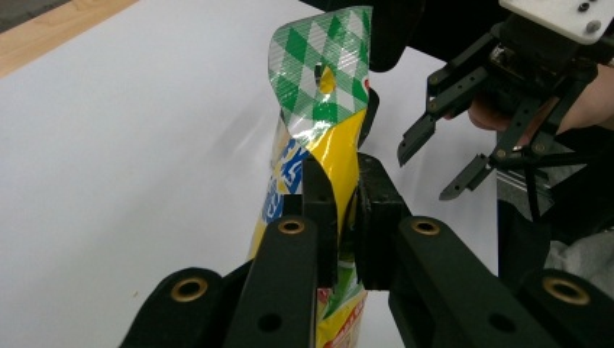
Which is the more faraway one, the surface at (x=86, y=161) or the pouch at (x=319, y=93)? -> The surface at (x=86, y=161) lies farther out.
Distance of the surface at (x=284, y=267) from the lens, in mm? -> The surface at (x=284, y=267) sits about 60 millimeters away.
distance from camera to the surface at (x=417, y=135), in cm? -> About 22.9 centimeters from the camera.
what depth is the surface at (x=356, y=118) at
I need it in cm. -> The depth is 10.3 centimeters.
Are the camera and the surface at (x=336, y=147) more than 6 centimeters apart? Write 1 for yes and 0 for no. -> 1
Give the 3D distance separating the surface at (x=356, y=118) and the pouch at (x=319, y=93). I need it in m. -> Close to 0.015 meters.
